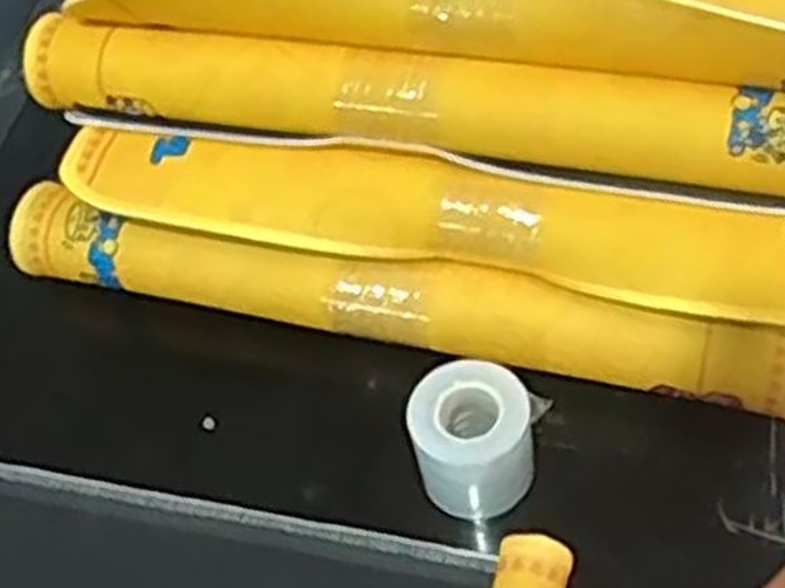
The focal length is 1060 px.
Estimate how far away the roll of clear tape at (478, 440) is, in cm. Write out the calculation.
Endpoints: (470, 359), (470, 521)
Physical span ≈ 9.0 cm
Span in pixels = 521 − 359 = 162 px
Distance = focal length × physical span / span in pixels = 1060 × 9.0 / 162 = 58.9 cm
